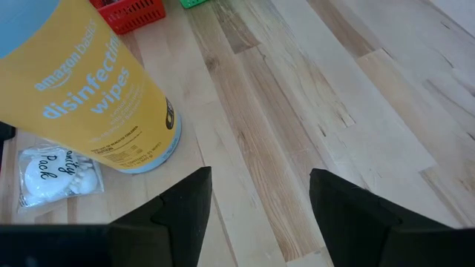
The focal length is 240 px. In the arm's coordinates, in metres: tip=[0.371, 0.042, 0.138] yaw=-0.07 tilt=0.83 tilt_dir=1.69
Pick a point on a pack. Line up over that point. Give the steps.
Pack: at (54, 174)
Spot straight below the gripper: (277, 217)
Error right in the picture ≈ -0.249 m
Error up in the picture ≈ 0.047 m
Picture right, in the arm's axes = (cos(yaw), sin(yaw)) = (cos(-0.07), sin(-0.07)) = (0.998, -0.070)
Picture up, in the arm's axes = (-sin(yaw), cos(yaw)) = (0.070, 0.998)
Move = error right × picture right + error up × picture up = -0.249 × (0.998, -0.070) + 0.047 × (0.070, 0.998) = (-0.245, 0.064) m
Target = tip + move = (0.371, 0.042) + (-0.245, 0.064) = (0.126, 0.106) m
Length of the move = √((-0.245)² + 0.064²) = 0.253 m
Lined up before the move (within 0.02 m)? 0.253 ≥ 0.02, so no
